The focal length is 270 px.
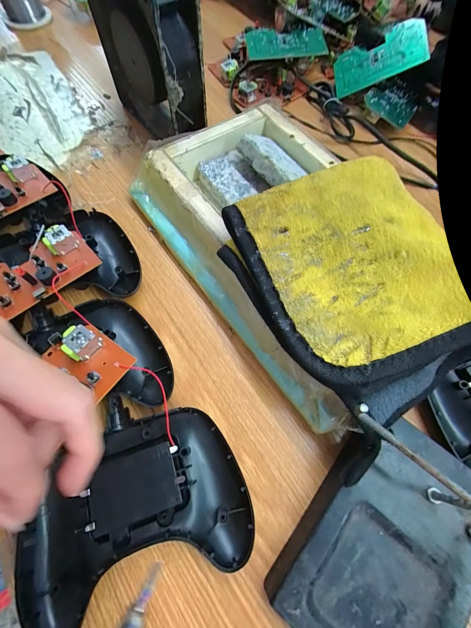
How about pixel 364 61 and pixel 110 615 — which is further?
pixel 364 61

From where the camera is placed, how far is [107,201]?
0.859 feet

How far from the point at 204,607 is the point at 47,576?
89mm

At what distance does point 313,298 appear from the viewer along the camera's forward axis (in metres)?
0.167

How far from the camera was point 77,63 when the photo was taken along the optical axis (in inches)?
14.05

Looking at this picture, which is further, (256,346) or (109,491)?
(256,346)

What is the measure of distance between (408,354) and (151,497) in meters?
0.169

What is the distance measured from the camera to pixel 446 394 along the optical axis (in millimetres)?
203

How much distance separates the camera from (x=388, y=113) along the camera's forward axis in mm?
309

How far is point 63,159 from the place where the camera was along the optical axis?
278mm

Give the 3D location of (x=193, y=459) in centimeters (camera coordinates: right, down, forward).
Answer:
(-2.7, 9.4, 17.6)

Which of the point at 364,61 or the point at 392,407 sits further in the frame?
the point at 364,61

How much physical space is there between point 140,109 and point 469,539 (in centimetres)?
44.4

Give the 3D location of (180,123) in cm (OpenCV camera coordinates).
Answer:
(-5.3, -18.4, 26.5)

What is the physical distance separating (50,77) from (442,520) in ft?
1.792

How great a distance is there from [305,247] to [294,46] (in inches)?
12.06

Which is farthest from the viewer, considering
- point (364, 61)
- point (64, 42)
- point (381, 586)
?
point (64, 42)

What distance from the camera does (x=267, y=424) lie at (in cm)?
19.2

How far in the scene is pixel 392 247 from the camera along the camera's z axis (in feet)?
0.553

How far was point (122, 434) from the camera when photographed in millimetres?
177

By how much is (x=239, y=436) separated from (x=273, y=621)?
0.096 metres

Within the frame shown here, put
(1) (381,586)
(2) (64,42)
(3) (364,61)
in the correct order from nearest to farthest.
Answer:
(1) (381,586) < (3) (364,61) < (2) (64,42)

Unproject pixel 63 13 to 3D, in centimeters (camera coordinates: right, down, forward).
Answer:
(-25.6, -44.6, 40.7)
